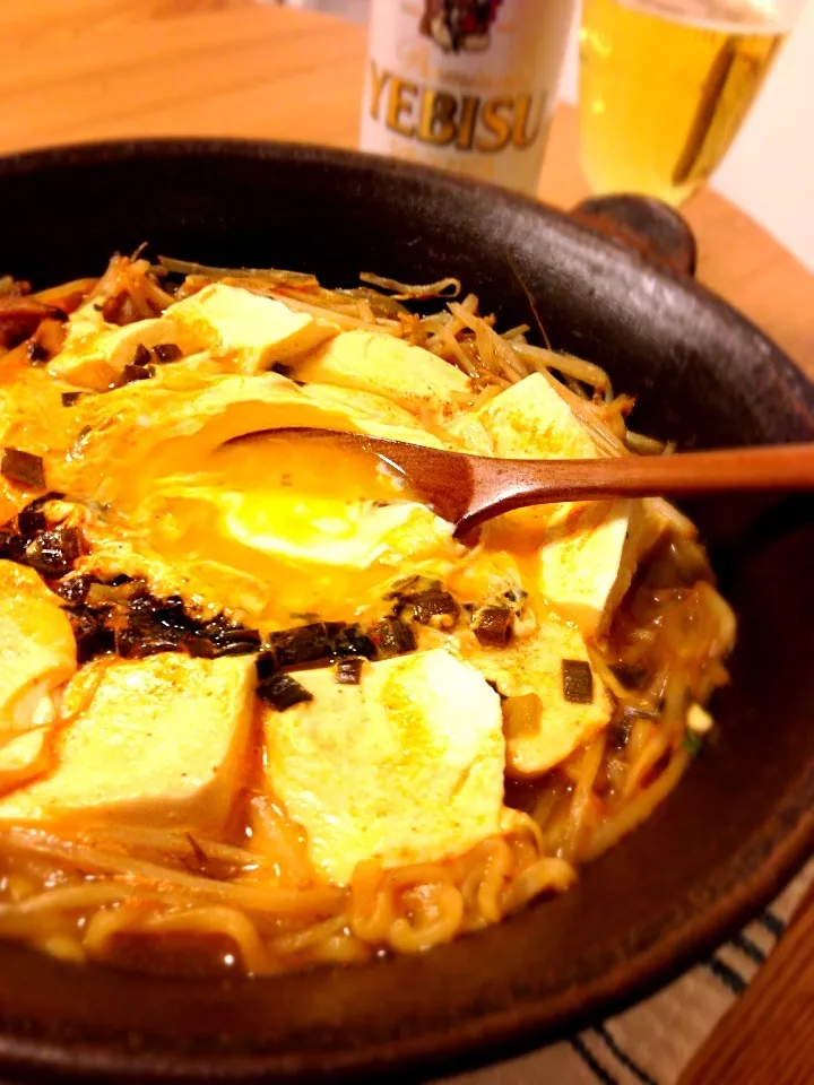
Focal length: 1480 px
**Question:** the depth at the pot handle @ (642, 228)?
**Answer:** 42.8 cm

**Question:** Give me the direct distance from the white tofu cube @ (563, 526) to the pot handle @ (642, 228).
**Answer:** 11.4 cm

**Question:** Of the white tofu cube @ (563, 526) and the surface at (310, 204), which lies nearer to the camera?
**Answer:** the white tofu cube @ (563, 526)

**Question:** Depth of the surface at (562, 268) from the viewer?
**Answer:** 40.6 cm

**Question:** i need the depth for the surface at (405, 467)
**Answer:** 36.4 cm

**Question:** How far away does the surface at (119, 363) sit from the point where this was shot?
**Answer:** 38.7 cm

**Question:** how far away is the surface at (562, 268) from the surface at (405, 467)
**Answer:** 8.3 cm

